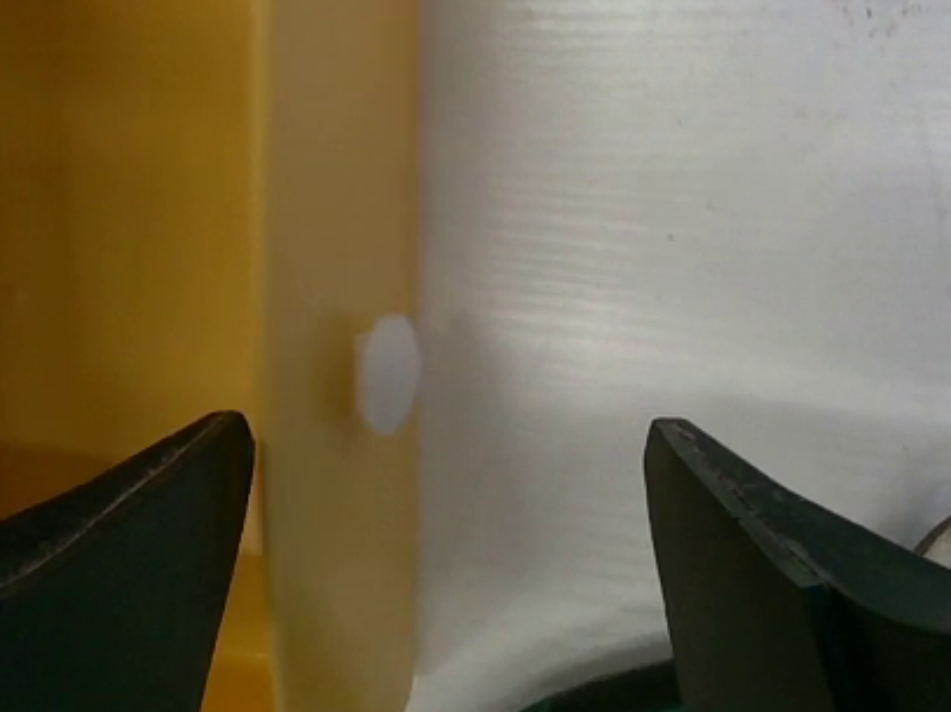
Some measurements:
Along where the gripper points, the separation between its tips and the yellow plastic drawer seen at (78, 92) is 8.3 cm.
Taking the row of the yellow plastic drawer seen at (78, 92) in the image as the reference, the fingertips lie below it.
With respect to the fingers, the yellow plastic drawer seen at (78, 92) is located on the left.
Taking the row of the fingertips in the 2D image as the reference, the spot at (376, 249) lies above it.
